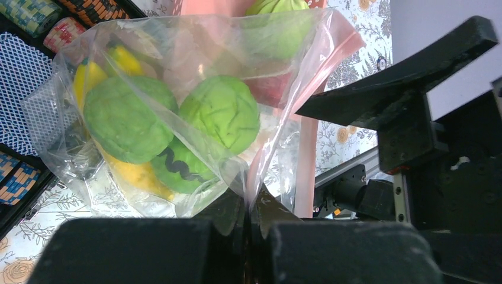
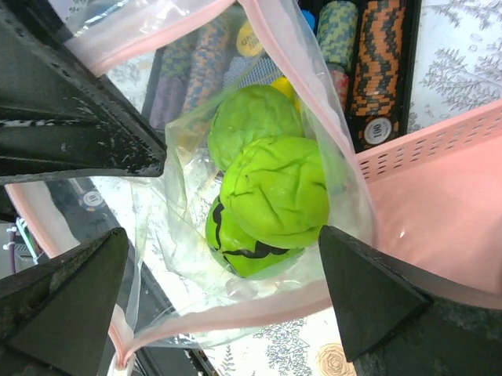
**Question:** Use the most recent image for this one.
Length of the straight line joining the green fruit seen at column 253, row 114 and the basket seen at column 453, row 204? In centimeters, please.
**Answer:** 21.4 cm

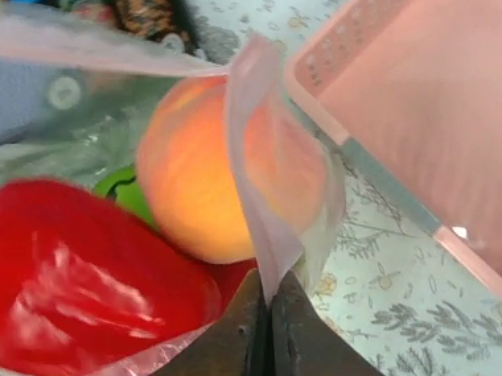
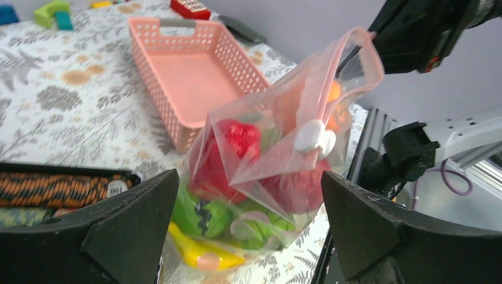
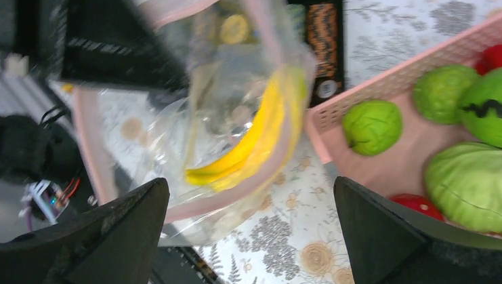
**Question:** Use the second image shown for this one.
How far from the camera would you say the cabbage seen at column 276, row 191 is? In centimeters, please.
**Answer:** About 18.0 cm.

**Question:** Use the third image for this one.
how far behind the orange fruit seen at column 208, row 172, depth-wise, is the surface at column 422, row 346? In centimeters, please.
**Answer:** By about 20.9 cm.

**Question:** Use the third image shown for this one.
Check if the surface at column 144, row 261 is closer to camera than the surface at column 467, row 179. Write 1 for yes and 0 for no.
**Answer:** 1

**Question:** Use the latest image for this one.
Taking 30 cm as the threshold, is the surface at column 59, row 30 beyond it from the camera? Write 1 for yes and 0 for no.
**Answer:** 0

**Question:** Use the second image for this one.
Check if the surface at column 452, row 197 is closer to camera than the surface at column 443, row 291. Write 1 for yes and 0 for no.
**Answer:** 0

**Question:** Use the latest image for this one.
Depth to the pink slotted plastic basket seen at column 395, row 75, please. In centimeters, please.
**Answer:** It's about 34.5 cm away.

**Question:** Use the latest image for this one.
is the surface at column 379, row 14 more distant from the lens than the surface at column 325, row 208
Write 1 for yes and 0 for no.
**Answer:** 1

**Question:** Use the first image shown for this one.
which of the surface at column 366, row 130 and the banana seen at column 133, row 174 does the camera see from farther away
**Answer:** The surface at column 366, row 130.

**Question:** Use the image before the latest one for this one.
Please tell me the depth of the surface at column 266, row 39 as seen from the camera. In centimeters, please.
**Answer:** 80.7 cm from the camera.

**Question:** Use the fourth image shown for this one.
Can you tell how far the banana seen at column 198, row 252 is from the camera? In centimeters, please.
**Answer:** That's 25.2 cm.

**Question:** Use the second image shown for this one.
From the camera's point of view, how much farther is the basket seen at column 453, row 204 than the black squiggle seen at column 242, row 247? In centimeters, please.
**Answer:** The basket seen at column 453, row 204 sits 10.3 cm further back.

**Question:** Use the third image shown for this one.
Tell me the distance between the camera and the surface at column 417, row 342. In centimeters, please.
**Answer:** The surface at column 417, row 342 sits about 41.4 cm away.

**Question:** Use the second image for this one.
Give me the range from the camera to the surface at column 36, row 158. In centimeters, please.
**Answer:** 12.7 cm from the camera.

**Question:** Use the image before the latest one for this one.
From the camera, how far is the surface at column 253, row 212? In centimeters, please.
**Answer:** Somewhere near 21.0 cm.

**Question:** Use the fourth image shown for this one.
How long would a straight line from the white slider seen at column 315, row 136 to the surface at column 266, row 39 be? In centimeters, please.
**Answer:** Around 75.2 cm, point to point.

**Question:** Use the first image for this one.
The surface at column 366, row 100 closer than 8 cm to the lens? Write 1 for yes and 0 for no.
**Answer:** 0

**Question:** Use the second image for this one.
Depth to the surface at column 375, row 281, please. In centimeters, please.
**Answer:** Approximately 9.7 cm.

